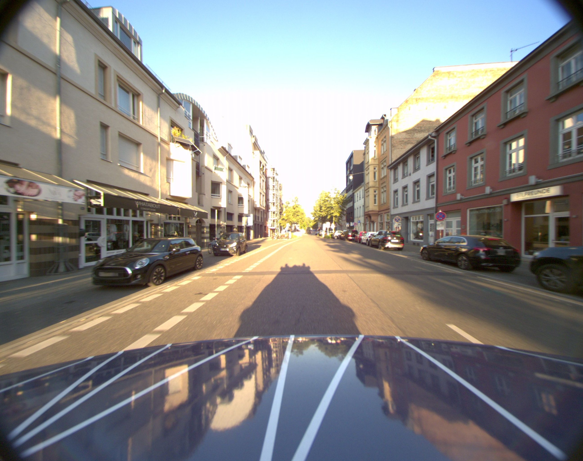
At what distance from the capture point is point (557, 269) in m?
5.59

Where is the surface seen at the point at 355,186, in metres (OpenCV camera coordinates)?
(14.11, -10.36, 46.34)

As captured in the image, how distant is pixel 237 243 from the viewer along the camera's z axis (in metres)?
13.4

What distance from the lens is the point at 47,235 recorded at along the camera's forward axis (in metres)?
7.24

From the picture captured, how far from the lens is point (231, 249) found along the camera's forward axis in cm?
1301

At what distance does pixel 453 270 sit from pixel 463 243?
1211mm

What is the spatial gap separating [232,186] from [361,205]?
26.3 metres

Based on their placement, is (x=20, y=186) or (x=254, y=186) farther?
(x=254, y=186)

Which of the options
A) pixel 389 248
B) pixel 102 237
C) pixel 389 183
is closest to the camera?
pixel 102 237

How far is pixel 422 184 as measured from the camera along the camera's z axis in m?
19.2

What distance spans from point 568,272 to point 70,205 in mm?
14585

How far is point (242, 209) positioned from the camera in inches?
1118

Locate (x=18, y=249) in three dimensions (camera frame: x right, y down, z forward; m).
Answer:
(-9.25, 0.55, 6.91)

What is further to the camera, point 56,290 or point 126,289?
point 56,290

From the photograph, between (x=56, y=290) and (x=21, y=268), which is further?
(x=21, y=268)

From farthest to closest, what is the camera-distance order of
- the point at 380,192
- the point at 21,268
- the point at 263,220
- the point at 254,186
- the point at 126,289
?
the point at 263,220 → the point at 254,186 → the point at 380,192 → the point at 21,268 → the point at 126,289

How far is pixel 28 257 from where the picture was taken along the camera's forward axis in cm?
692

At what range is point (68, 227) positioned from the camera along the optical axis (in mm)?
7916

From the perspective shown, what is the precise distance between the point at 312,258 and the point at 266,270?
12.3ft

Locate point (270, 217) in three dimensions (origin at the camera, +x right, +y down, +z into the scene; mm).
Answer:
(-5192, -3715, 49051)

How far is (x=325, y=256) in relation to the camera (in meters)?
12.5

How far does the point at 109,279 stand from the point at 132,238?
7363 mm

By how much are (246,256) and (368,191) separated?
80.6ft
